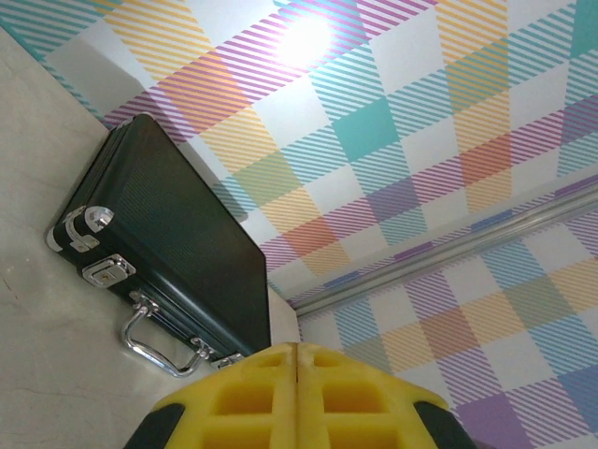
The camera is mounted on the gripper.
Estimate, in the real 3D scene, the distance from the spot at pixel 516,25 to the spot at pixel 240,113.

39 cm.

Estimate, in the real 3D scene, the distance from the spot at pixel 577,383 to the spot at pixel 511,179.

37 cm.

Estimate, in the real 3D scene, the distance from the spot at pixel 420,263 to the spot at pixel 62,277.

71 cm.

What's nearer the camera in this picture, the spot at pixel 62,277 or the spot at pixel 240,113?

The spot at pixel 62,277.

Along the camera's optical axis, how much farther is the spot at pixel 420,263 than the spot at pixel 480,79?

29 cm.

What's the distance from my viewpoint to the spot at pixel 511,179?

71 cm.

